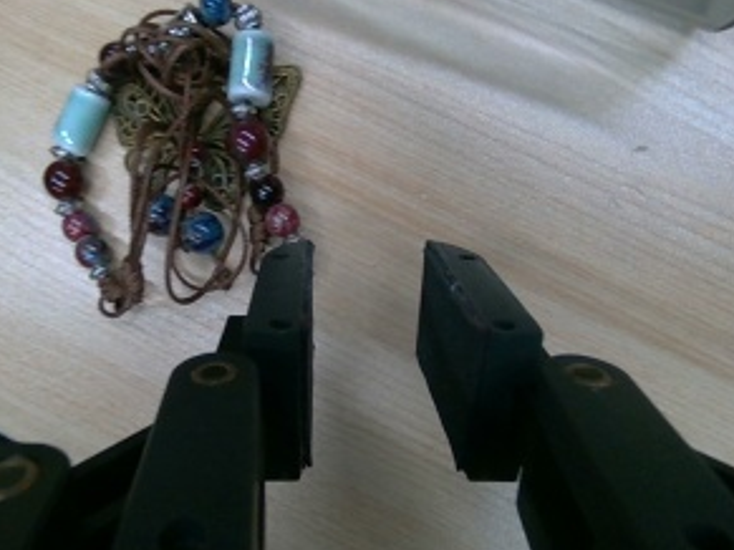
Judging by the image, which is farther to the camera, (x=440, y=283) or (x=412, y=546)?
(x=412, y=546)

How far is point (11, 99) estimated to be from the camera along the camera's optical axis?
131 mm

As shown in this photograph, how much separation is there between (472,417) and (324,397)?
0.205 ft

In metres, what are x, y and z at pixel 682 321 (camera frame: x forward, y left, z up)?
(0.131, -0.072, -0.011)

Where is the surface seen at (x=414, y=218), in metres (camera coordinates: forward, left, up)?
(0.131, -0.011, 0.013)

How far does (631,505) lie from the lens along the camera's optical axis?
0.052 metres

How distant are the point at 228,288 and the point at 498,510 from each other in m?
0.084

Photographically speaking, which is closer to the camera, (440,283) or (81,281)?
(440,283)

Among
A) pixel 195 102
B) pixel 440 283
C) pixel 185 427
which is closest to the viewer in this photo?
pixel 185 427

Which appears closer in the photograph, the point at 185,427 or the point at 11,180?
the point at 185,427

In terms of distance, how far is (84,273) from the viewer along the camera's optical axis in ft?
0.436

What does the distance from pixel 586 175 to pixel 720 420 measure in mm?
64

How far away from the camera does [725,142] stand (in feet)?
0.422

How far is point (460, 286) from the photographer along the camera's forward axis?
0.283 ft

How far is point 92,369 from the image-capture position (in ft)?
0.440

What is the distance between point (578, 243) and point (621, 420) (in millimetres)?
73

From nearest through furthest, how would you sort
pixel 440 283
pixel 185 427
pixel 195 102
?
pixel 185 427 < pixel 440 283 < pixel 195 102

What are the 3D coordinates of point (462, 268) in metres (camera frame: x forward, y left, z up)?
(0.092, -0.016, 0.001)

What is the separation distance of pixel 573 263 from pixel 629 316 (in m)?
0.018

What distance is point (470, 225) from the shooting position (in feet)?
0.430

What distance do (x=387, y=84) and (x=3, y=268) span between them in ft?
0.352

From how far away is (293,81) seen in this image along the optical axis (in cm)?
12.7

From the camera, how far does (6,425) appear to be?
13.5 cm
